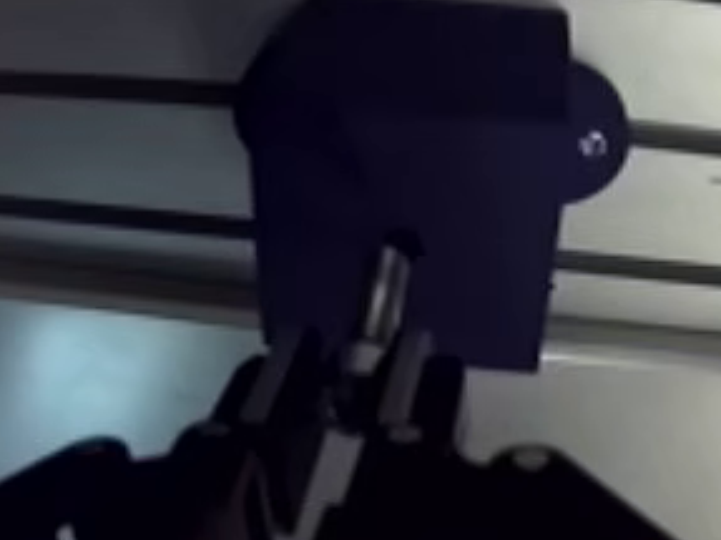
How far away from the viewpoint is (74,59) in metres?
0.297

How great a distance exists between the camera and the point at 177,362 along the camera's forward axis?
35.4cm

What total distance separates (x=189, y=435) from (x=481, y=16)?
6.26 inches

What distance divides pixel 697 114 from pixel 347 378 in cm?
15.5

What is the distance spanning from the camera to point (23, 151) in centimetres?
32.2

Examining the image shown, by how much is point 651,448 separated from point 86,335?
21.6 centimetres

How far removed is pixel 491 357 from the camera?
24.8cm

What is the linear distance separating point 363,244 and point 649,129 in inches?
4.18

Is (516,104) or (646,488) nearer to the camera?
(516,104)

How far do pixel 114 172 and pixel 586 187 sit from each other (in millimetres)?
157

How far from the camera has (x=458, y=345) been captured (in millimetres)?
248

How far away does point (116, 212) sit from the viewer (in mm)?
337

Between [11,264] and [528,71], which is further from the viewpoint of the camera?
[11,264]

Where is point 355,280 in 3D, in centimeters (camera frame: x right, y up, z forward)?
(-0.1, -0.2, 24.2)

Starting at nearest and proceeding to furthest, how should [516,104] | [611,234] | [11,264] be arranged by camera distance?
[516,104] < [611,234] < [11,264]

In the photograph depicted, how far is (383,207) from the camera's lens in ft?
0.748

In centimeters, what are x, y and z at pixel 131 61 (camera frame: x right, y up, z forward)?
(-7.3, 6.5, 29.4)

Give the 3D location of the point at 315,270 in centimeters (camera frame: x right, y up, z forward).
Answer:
(-1.1, 0.0, 24.2)

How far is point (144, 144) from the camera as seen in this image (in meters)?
0.312

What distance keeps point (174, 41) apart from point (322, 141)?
93mm

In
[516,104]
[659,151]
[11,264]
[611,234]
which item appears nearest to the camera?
[516,104]

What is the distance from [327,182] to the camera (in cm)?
22.6

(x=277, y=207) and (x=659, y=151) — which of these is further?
(x=659, y=151)
